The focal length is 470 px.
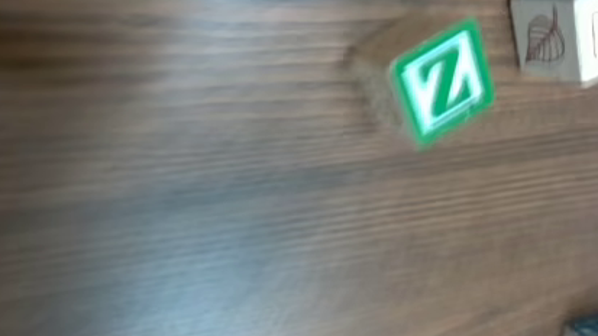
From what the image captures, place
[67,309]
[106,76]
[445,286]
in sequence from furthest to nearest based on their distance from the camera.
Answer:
1. [445,286]
2. [67,309]
3. [106,76]

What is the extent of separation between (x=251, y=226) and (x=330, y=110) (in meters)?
0.053

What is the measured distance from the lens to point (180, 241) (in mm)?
174

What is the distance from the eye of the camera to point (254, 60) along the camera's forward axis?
16.1 cm

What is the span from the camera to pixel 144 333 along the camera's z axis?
0.182 meters

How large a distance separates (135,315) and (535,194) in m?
0.186

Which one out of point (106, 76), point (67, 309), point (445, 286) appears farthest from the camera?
point (445, 286)

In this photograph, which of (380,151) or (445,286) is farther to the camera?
(445,286)

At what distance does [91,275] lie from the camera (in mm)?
168

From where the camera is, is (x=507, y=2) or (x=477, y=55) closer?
(x=477, y=55)

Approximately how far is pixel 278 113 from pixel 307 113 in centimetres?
1.1

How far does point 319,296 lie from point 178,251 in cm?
6.5

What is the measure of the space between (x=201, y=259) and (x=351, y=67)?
9.1 cm

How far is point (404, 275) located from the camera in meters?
0.214

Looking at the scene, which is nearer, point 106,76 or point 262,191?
point 106,76

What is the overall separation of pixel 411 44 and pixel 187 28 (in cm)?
7.1

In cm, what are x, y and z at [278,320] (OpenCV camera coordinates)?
(-0.9, 6.6, 20.0)

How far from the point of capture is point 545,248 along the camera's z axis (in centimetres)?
23.7

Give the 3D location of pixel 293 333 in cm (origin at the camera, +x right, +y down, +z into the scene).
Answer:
(-0.3, 7.4, 20.5)

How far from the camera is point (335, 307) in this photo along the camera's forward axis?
0.680 ft

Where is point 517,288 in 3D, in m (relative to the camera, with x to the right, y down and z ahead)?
(0.114, 0.063, 0.241)

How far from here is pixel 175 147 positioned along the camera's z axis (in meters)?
0.162

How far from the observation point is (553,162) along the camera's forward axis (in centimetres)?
21.9
